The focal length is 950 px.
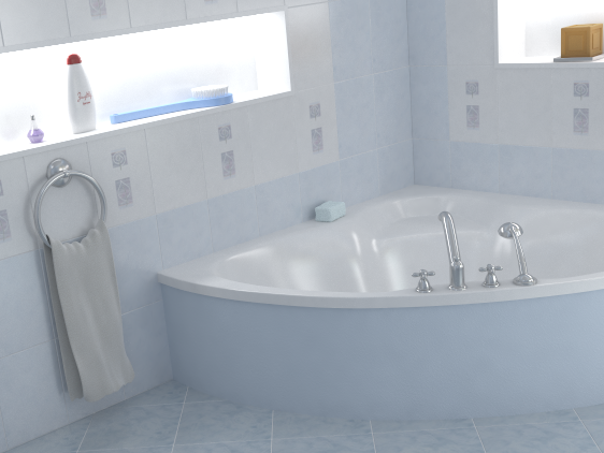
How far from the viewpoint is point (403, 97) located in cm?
448

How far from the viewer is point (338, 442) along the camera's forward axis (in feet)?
10.2

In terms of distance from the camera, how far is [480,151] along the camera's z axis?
432 cm

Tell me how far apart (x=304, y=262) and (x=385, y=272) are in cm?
36

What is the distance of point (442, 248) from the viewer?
4.09m

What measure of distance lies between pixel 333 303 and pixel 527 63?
1.52 metres

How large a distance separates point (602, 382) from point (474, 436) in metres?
0.48

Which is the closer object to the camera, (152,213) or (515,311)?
(515,311)

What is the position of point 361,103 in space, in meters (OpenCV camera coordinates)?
(0.26, -0.54, 4.28)

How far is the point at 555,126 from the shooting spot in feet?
13.3

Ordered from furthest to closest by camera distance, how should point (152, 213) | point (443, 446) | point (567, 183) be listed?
point (567, 183) > point (152, 213) > point (443, 446)

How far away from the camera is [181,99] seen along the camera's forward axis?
3.80 metres

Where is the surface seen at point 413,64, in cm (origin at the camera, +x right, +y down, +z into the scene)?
(50, -73, 446)

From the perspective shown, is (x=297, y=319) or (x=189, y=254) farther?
(x=189, y=254)

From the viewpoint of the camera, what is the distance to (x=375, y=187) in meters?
4.42

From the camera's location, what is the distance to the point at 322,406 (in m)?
3.27

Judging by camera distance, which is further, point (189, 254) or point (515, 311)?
point (189, 254)

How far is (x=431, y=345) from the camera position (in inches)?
124

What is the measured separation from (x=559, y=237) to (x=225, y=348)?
1.46 m

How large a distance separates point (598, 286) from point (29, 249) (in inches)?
73.3

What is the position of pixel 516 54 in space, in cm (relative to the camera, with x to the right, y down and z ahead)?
(91, -73, 423)

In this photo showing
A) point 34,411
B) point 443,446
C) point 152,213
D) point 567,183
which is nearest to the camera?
point 443,446

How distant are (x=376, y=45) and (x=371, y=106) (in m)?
0.26
